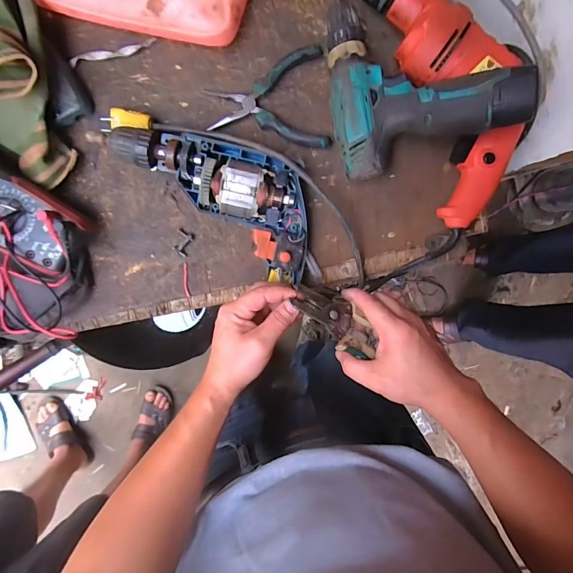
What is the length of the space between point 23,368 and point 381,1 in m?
0.74

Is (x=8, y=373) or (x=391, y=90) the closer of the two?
(x=391, y=90)

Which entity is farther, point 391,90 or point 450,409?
point 391,90

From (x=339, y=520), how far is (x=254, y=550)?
74mm

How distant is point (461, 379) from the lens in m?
0.36

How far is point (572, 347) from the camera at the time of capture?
2.361 ft

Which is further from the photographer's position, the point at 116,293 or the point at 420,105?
the point at 116,293

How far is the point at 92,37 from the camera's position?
424mm

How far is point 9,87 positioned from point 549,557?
0.66m

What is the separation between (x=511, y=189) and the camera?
1.21 meters

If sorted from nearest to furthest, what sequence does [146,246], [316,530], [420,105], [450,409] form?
[316,530], [450,409], [420,105], [146,246]

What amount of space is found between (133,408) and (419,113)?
1288mm

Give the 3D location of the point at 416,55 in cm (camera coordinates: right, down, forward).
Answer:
(13.8, -24.7, 39.4)

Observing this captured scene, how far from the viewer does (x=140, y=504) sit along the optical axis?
12.39 inches

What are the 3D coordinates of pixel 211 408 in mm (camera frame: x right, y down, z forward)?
(-74, 119, 362)

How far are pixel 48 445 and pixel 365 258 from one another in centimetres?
128.5

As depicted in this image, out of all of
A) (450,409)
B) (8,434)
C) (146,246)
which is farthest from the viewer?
(8,434)

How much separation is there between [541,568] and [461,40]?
20.09 inches

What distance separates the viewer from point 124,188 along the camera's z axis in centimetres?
44.4

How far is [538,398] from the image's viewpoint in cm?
133.7

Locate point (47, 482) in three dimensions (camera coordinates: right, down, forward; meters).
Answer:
(-0.678, 0.557, 1.049)

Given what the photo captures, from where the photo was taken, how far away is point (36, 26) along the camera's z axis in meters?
0.38

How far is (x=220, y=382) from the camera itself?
0.37 metres
